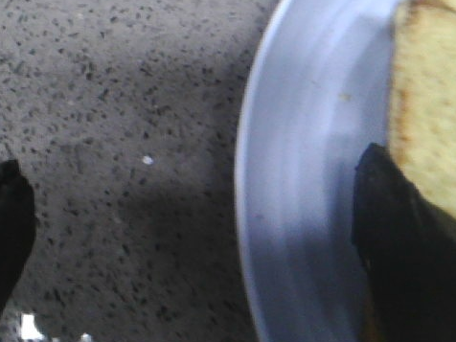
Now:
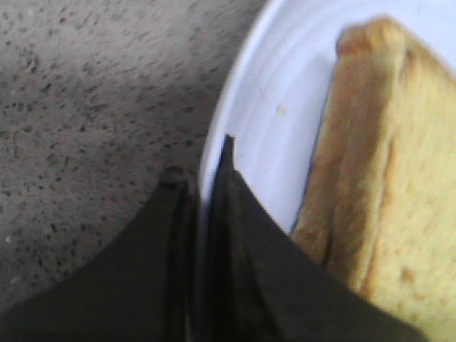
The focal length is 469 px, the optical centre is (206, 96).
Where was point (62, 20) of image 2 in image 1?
[113, 19]
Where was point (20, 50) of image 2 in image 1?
[73, 56]
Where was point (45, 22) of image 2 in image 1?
[96, 23]
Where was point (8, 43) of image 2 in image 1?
[60, 51]
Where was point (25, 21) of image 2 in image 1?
[75, 25]
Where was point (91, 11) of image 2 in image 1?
[142, 5]
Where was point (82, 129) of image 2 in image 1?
[146, 137]
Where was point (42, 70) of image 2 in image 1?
[98, 75]
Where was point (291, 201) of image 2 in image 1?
hidden
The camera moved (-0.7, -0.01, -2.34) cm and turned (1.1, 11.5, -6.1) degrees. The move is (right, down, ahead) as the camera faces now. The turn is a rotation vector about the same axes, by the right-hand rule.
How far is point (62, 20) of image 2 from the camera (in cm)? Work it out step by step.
Match in image 1: (113, 19)
Lens distortion: small
With the camera's turn undone = (113, 19) rotated by (-1.1, -11.5, 6.1) degrees = (19, 9)
Shift in x = 19 - 62 = -43 px
Pixels from centre = 19 - 206 = -187 px
Depth = (focal length * move right - pixels from centre * move ahead) / shift = (469 * (-0.7) - (-187) * (-2.34)) / (-43) = (-328.3 - 437.58) / (-43) = -765.88 / (-43) = 17.8 cm
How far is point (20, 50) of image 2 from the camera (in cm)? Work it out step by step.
Match in image 1: (73, 56)
Lens distortion: small
With the camera's turn undone = (73, 56) rotated by (-1.1, -11.5, 6.1) degrees = (-31, 42)
Shift in x = -31 - 20 = -51 px
Pixels from centre = -31 - 206 = -237 px
Depth = (focal length * move right - pixels from centre * move ahead) / shift = (469 * (-0.7) - (-237) * (-2.34)) / (-51) = (-328.3 - 554.58) / (-51) = -882.88 / (-51) = 17.3 cm
